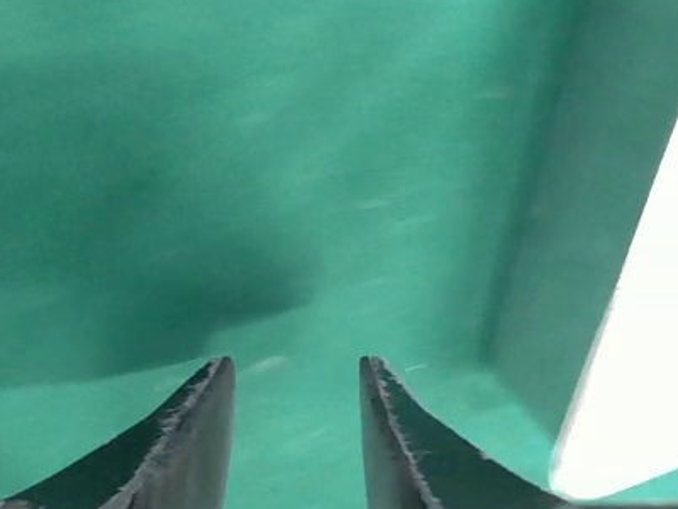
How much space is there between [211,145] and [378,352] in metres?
0.079

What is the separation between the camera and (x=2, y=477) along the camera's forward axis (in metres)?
0.151

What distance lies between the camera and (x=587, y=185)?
0.159m

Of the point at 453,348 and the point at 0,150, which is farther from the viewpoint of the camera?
the point at 453,348

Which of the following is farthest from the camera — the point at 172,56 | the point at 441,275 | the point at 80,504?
the point at 441,275

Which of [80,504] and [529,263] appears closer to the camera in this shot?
[80,504]

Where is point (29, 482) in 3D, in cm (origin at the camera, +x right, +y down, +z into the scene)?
(-7.3, 5.4, 15.5)

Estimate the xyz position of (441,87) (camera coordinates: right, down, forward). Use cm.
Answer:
(2.2, -3.6, 14.4)

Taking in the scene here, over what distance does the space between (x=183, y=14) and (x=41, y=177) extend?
3.9 centimetres

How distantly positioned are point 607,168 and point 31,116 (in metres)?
0.122

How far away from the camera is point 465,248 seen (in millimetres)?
174

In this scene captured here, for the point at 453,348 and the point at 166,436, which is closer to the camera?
the point at 166,436

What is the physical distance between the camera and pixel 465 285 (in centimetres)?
18.2

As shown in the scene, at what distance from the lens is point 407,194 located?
0.156 m

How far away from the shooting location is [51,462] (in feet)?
0.507

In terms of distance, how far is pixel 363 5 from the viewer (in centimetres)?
12.7

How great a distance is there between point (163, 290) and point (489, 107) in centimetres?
8.4

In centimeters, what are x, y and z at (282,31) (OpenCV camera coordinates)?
(-1.1, -4.2, 12.3)

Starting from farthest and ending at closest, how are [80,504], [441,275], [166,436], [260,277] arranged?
[441,275] → [260,277] → [166,436] → [80,504]

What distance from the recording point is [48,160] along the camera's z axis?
11.8 cm

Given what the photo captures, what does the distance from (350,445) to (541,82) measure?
116 mm

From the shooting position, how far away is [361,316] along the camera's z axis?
0.171 m
